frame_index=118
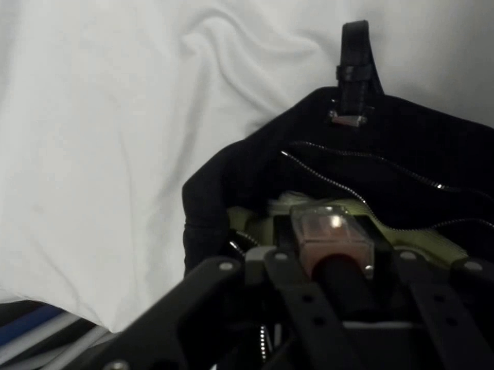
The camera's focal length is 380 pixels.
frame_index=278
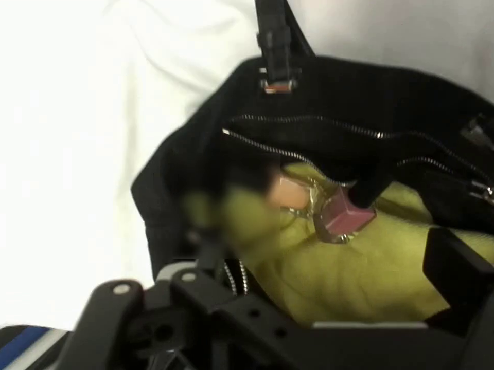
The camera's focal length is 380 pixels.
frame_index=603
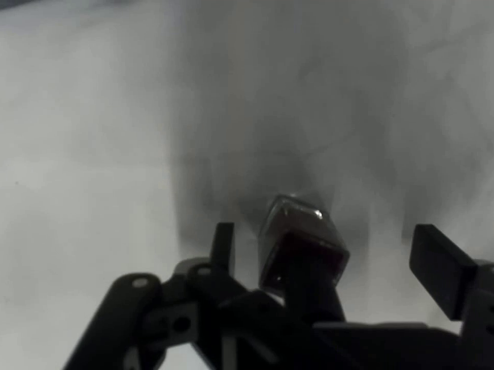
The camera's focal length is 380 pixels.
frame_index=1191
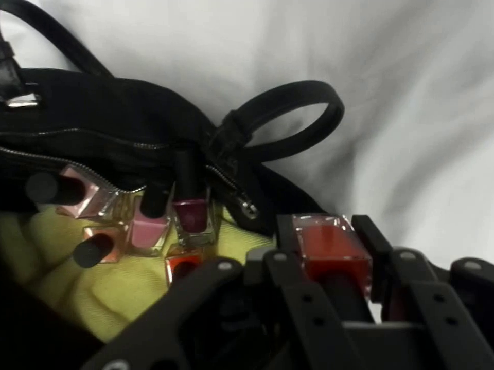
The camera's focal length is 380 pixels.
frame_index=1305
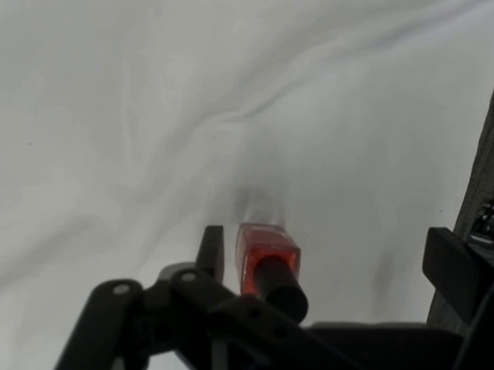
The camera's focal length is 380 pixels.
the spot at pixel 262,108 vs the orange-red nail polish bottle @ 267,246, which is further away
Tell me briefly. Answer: Farther: the spot at pixel 262,108
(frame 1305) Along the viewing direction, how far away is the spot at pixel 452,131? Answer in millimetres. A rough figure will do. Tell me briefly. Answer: Estimated at 217 millimetres.
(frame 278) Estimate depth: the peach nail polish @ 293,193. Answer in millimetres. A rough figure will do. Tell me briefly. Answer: 287 millimetres.
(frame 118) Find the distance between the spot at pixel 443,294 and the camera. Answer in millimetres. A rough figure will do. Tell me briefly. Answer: About 98 millimetres.
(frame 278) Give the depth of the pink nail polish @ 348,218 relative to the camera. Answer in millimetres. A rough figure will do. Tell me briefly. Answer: Maybe 275 millimetres.
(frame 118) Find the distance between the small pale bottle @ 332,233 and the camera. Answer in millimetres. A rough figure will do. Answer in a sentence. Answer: The depth is 147 millimetres.
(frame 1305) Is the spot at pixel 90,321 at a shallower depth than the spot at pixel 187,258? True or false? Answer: true
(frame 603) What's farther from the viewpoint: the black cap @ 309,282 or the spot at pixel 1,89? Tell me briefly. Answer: Farther: the spot at pixel 1,89
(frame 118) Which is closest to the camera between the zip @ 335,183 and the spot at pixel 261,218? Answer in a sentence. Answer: The zip @ 335,183 is the nearer one.
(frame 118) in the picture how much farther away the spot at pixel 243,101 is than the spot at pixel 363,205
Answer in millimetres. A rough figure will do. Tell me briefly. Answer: Something like 71 millimetres.
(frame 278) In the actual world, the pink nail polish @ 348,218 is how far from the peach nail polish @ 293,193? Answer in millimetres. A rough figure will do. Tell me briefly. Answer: Straight line: 44 millimetres.
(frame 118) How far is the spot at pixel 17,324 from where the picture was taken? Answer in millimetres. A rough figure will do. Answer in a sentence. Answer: It's roughly 1086 millimetres from the lens.
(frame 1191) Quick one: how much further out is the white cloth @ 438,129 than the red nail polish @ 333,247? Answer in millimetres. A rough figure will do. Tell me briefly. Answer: By about 135 millimetres.
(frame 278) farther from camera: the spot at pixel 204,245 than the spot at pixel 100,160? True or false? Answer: false
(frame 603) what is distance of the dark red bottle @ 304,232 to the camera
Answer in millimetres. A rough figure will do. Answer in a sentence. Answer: The depth is 137 millimetres.
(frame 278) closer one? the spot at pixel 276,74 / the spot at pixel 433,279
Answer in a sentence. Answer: The spot at pixel 433,279 is nearer.
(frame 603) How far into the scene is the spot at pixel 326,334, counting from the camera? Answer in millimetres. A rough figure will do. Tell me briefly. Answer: Depth: 91 millimetres.
